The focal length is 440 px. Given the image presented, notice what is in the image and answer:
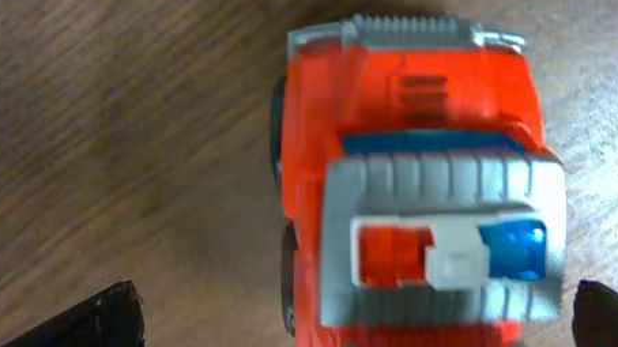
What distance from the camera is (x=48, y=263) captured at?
15.1 centimetres

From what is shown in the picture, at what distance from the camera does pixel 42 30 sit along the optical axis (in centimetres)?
12.5

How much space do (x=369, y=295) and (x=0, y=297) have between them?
142 millimetres

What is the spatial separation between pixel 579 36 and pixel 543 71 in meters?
0.014

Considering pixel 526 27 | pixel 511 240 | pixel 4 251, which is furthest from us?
pixel 4 251

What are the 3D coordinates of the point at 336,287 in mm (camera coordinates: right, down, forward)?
(5, 18, 71)

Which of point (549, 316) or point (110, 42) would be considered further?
point (110, 42)

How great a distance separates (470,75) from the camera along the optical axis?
83 millimetres

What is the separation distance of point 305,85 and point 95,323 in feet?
0.192

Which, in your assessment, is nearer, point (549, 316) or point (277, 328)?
point (549, 316)

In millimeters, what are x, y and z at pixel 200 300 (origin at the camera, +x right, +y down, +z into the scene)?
(-36, 42, 153)

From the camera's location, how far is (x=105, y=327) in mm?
87

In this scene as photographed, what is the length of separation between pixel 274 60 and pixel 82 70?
0.054 meters

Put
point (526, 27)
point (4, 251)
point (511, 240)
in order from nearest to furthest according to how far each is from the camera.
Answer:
point (511, 240) → point (526, 27) → point (4, 251)

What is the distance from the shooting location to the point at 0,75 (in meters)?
0.130

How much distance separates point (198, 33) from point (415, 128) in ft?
0.235

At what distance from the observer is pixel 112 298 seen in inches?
3.53

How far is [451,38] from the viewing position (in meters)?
0.090

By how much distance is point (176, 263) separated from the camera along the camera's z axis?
149mm

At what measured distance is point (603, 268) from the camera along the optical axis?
143 millimetres

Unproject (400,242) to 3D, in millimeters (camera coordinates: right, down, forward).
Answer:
(14, 10, 66)

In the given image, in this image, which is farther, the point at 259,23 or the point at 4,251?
the point at 4,251

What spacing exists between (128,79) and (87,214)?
0.046 metres
